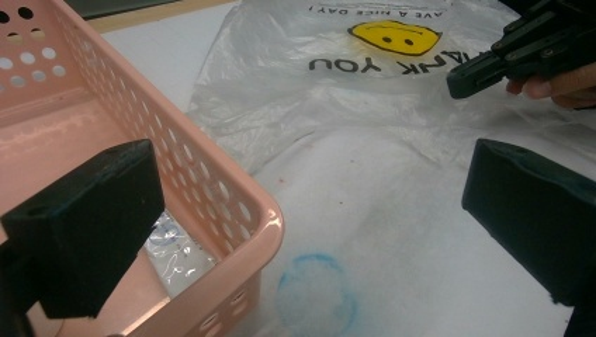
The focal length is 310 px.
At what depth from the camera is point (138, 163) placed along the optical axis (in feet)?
0.242

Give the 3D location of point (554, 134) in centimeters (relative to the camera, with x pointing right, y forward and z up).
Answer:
(24.0, 28.3, 3.3)

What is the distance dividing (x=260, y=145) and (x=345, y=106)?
95 millimetres

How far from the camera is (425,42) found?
386mm

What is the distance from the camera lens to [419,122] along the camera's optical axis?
0.925 feet

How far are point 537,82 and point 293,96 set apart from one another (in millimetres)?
204

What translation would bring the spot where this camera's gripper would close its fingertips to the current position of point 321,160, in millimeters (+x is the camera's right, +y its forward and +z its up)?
(14, 136, 2)

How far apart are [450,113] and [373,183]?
5.05 inches

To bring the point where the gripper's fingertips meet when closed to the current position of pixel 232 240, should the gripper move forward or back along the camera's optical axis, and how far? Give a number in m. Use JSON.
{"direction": "forward", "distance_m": 0.048}

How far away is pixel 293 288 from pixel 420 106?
0.718ft

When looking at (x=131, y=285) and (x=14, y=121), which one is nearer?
(x=131, y=285)

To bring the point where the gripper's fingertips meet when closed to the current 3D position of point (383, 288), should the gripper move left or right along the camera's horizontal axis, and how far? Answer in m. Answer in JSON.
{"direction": "right", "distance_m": 0.045}

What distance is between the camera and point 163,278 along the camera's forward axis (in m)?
0.161

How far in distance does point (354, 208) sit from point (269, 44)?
0.238 meters

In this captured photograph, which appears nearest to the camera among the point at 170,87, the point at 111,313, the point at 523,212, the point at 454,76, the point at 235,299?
the point at 523,212

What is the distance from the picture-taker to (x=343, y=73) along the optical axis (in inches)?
12.91

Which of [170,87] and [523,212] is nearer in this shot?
[523,212]

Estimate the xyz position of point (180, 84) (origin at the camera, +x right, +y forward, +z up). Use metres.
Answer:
(-0.116, 0.299, 0.083)

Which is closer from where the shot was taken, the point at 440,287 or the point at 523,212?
the point at 523,212

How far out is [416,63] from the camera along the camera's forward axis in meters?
0.351

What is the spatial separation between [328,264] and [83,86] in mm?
269

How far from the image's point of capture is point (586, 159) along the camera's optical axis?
0.867ft

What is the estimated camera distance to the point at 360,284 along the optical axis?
0.586ft

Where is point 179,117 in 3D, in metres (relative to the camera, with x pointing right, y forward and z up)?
(-0.056, 0.142, 0.024)

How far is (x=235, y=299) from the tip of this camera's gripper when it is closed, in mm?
77

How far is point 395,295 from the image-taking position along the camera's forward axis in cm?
17.5

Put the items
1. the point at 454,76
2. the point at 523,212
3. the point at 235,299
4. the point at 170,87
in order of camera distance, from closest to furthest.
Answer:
the point at 523,212 < the point at 235,299 < the point at 454,76 < the point at 170,87
